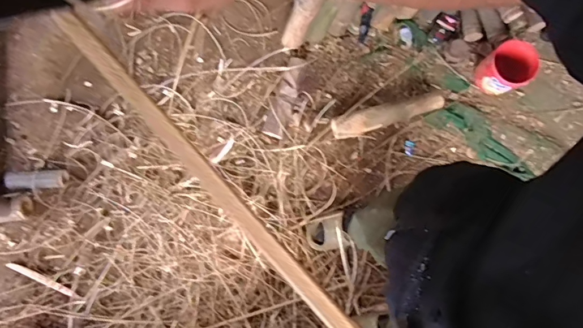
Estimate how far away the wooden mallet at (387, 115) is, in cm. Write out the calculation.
Edge pixels: (332, 131), (443, 96)
Actual span ≈ 38.5 cm
Span in pixels = √((443 − 332)² + (131 − 96)²) = 116 px
Focal length ≈ 430 px
Depth = focal length × actual span / span in pixels = 430 × 38.5 / 116 = 142.7 cm
